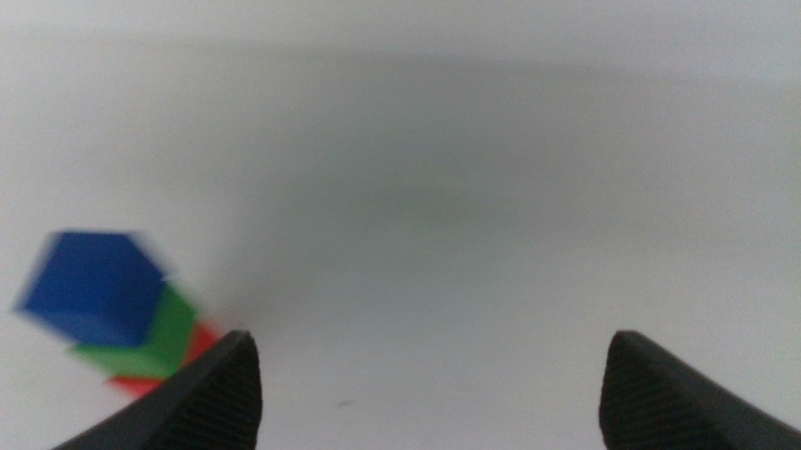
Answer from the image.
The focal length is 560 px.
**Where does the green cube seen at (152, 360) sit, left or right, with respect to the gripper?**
left

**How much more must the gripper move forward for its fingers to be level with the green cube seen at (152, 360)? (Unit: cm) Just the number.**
19

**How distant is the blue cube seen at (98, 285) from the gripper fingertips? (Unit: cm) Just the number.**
25

